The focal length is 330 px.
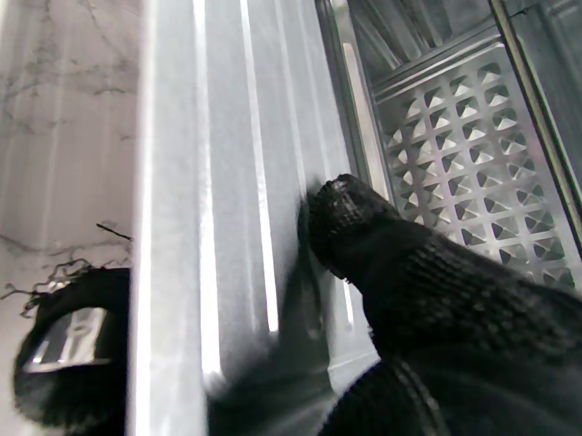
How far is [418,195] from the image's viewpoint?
1.020 feet

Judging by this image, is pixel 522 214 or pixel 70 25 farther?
pixel 522 214

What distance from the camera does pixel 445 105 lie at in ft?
0.991

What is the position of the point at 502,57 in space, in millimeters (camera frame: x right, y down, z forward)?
(164, -126, 270)

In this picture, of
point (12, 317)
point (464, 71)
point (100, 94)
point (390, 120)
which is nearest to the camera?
point (12, 317)

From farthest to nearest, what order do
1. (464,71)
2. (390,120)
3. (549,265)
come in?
(390,120) → (464,71) → (549,265)

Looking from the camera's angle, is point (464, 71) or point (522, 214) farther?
point (464, 71)

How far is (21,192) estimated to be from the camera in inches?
4.29

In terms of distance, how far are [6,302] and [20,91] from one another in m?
0.078

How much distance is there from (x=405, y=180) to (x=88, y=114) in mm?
264

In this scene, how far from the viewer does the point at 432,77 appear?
0.308 m

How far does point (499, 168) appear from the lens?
0.905 ft

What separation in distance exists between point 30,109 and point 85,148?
2.2 cm

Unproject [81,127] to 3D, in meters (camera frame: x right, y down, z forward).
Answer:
(-0.088, -0.038, 0.133)

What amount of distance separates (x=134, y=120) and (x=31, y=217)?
0.218 feet

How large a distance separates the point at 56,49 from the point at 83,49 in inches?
0.49

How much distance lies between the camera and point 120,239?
135 mm

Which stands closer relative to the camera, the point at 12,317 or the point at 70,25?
the point at 12,317

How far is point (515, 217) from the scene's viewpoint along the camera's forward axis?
27.2cm

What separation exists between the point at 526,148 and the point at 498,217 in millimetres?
56

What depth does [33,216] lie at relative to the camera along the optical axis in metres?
0.110

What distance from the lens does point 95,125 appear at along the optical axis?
0.454 ft

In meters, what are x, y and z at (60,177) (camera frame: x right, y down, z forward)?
(-0.089, -0.016, 0.121)
